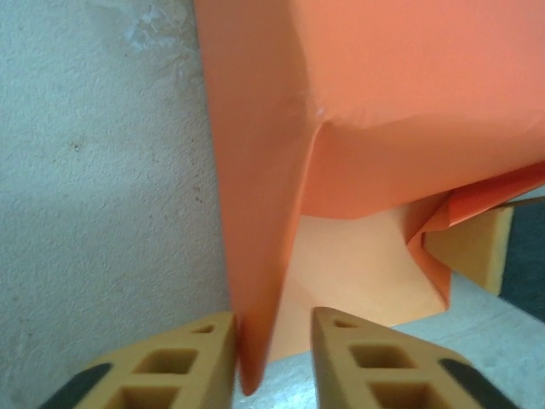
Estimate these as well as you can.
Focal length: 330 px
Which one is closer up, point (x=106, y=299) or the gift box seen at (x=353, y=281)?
point (x=106, y=299)
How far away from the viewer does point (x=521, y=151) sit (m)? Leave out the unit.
0.092
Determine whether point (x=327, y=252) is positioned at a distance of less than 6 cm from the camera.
No
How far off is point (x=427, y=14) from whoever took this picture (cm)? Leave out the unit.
7.9
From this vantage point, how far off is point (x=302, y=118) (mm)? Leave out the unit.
64
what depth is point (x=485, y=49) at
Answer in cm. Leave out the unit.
8.4
